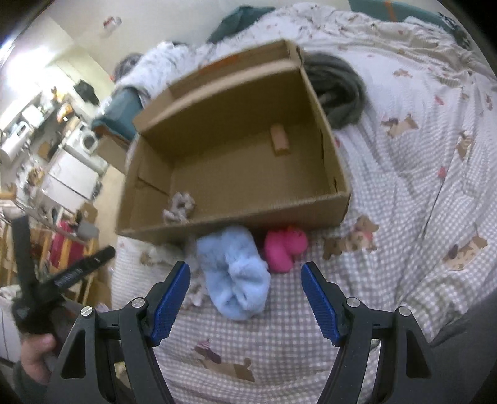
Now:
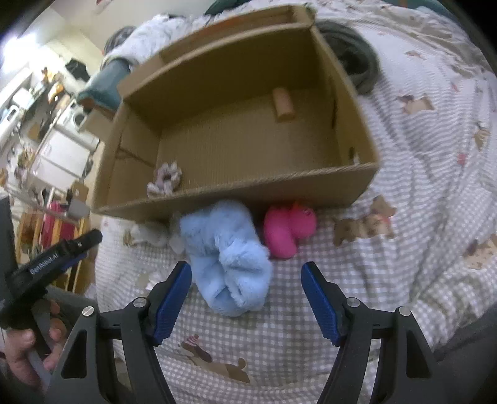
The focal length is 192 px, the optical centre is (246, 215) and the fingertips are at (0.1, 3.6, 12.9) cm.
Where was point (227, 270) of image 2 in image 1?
[234, 280]
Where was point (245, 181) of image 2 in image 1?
[248, 210]
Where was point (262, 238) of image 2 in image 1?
[263, 255]
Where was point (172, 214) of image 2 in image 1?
[188, 237]
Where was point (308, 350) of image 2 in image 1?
[304, 348]
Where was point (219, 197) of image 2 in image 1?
[228, 223]
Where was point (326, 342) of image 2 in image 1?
[319, 340]
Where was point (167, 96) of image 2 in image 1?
[179, 133]
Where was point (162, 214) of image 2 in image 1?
[178, 238]
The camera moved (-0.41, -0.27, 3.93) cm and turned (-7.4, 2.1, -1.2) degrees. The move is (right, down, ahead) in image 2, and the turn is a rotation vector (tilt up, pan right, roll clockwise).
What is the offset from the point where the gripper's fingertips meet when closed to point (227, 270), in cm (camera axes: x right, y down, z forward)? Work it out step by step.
In image 1: (234, 280)
Lens distortion: too large to triangulate
Depth by eye ≈ 12.7 cm
Right of the camera ≈ -1.4 cm
Down from the camera ≈ 3.8 cm
Offset = (right, down, depth) - fingertips = (-1.4, 3.8, 12.7) - (0.1, 3.6, 12.9) = (-1.5, 0.2, -0.2) cm
Would closing now pinch that exact spot? yes
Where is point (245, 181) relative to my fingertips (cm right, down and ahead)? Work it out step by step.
In image 1: (248, 210)
Lens distortion: small
With the camera's turn undone = (248, 210) rotated by (7.4, -2.1, 1.2) degrees = (241, 185)
Parallax in x = 241 - 245 = -4 px, too small to triangulate
Depth by eye ≈ 11.2 cm
Right of the camera = (x - centre x) * depth / focal length = (245 - 246) * 11.2 / 192 = -0.1 cm
Down from the camera = (y - centre y) * depth / focal length = (181 - 215) * 11.2 / 192 = -2.0 cm
Offset = (right, down, depth) - fingertips = (-0.1, -2.0, 11.2) - (0.1, 3.6, 12.9) = (-0.2, -5.6, -1.7) cm
Would closing now pinch that exact spot? no
